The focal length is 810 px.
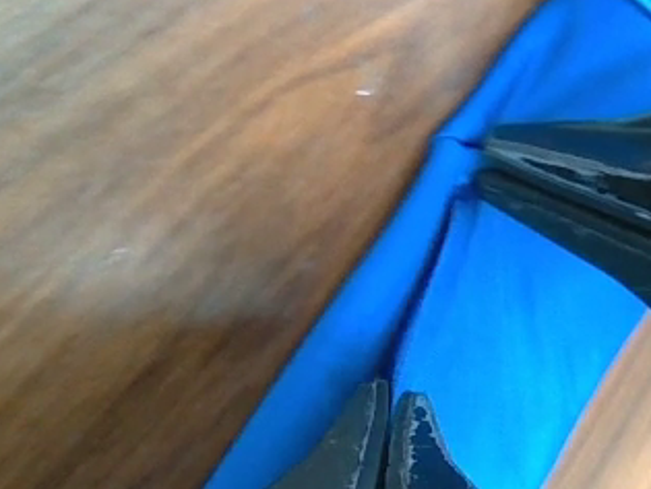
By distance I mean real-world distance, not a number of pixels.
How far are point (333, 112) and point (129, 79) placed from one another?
0.040 meters

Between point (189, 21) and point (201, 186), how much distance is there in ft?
0.084

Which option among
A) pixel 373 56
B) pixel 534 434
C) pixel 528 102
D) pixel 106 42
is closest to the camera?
pixel 106 42

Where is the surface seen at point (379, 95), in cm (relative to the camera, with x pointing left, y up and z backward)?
(-1.1, 2.9, -15.6)

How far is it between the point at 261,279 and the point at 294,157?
0.022 meters

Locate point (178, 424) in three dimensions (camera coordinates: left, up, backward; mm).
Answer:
(25, -31, -142)

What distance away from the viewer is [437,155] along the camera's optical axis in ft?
0.552

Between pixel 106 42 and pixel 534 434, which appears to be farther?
pixel 534 434

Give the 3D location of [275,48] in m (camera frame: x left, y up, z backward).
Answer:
(0.008, 0.033, -0.138)

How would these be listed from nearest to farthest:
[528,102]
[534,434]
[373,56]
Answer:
[373,56], [528,102], [534,434]

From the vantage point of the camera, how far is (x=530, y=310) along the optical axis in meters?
0.189

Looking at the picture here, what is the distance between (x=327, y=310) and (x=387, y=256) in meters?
0.017

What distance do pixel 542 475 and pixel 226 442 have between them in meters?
0.096

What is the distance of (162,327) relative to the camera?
0.135 metres

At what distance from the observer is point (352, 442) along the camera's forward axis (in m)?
0.112

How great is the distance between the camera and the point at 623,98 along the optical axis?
186 millimetres

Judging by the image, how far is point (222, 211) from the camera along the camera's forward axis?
13.8 cm

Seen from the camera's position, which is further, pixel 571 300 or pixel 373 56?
pixel 571 300

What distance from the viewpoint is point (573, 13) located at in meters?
0.181

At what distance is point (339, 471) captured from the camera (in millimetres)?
101

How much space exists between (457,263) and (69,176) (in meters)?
0.084

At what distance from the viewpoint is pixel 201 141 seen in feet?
0.436
